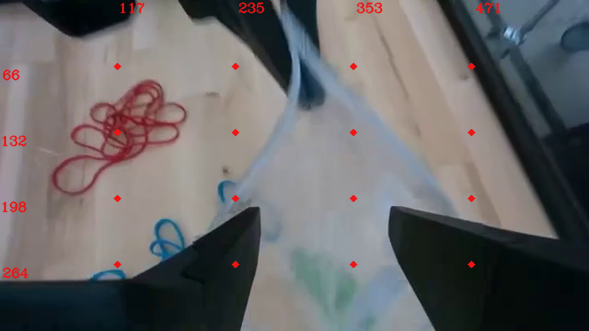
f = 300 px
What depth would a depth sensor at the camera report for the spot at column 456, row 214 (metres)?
About 0.309 m.

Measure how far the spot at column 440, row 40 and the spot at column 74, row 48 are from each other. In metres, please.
About 0.453 m.

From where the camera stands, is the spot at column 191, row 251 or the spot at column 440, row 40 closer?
The spot at column 191, row 251.

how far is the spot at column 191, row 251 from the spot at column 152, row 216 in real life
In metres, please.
About 0.247 m.

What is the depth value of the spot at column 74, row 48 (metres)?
About 0.347 m.

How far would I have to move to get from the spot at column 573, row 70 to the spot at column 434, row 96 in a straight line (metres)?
About 1.481 m.

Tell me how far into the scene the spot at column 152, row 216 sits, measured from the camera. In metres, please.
About 0.287 m.

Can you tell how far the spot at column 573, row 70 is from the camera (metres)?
About 1.322 m.

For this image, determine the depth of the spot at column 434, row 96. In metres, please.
About 0.358 m.

